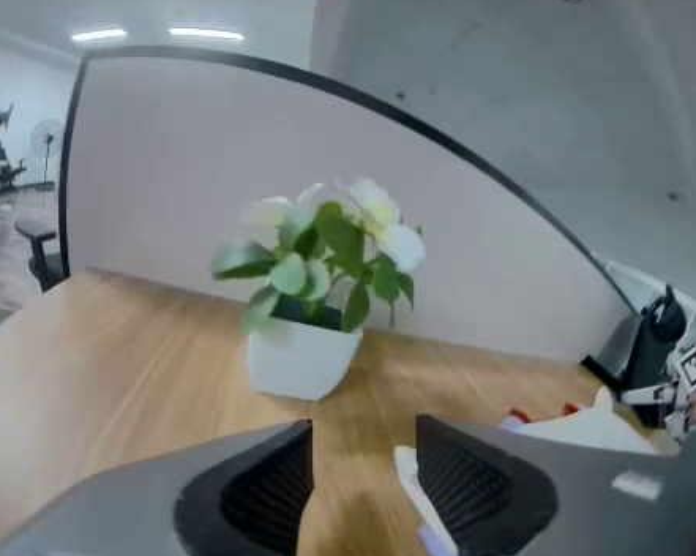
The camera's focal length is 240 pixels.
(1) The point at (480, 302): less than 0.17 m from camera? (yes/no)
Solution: No.
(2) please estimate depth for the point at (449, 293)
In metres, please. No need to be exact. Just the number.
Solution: 0.31
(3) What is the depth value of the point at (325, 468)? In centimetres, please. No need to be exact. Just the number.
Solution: 11
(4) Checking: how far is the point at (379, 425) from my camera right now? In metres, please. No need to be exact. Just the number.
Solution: 0.16
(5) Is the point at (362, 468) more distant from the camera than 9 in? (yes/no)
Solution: No.
